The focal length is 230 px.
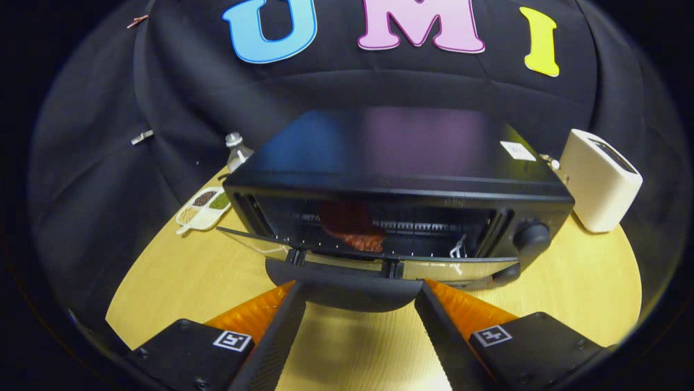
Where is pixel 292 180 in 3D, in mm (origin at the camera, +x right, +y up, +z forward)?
(-47, 14, 192)

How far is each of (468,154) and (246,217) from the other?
0.802 ft

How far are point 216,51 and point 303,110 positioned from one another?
414 millimetres

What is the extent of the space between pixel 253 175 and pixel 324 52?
53.8 cm

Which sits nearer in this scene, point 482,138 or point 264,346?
point 264,346

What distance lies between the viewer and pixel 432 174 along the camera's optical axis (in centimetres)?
16.9

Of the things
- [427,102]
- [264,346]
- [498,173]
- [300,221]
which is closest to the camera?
[264,346]

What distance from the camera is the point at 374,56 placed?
51.4cm

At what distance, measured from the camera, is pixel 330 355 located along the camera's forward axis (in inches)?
8.26

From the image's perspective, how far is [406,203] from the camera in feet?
0.53

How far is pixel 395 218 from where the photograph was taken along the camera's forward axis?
319 millimetres

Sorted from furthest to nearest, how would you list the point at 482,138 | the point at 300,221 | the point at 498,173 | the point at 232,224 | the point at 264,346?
the point at 232,224, the point at 300,221, the point at 482,138, the point at 498,173, the point at 264,346

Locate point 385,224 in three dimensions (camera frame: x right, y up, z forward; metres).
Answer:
(0.055, -0.047, 0.320)

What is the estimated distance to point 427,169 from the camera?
0.17m

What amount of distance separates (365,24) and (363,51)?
0.10 meters

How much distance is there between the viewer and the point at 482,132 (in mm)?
222

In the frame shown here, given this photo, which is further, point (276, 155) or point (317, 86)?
point (317, 86)

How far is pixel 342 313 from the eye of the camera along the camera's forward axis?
0.837 feet

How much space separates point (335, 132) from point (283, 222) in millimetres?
152

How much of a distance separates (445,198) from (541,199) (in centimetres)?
8.4

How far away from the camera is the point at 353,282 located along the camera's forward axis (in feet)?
0.44

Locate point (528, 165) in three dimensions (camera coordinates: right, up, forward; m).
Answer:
(0.167, 0.032, 0.160)
